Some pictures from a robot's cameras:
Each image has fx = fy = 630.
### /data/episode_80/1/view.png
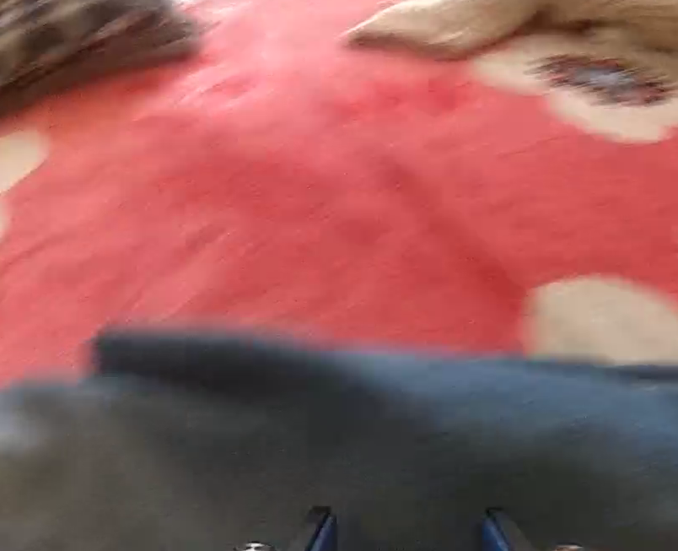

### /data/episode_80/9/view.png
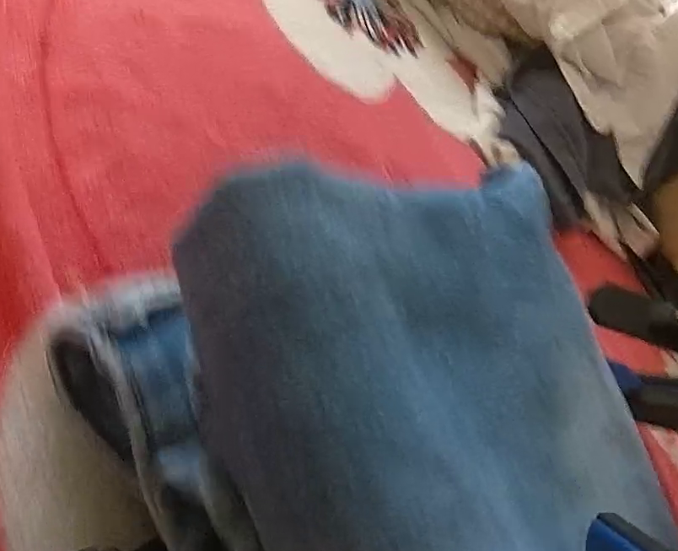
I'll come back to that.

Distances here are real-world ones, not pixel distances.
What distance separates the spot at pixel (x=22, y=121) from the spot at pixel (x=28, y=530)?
4.2 inches.
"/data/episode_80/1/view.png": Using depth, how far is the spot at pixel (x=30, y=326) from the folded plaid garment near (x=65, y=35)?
13.0 inches.
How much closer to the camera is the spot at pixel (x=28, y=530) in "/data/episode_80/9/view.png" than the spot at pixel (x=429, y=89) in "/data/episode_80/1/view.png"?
14.2 inches.
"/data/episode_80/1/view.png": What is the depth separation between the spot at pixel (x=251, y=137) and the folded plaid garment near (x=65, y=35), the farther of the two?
3.4 inches.
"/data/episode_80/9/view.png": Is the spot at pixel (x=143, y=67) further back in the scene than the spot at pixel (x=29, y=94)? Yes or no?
Yes.
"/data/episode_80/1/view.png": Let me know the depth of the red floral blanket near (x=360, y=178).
14.1 inches.
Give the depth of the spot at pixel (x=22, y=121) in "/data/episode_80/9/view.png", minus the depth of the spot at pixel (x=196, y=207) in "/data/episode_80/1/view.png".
-7.3 inches.
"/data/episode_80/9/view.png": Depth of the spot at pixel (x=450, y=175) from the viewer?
12.8 inches.
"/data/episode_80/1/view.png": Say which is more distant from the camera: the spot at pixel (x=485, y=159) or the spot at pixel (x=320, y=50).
The spot at pixel (x=320, y=50).
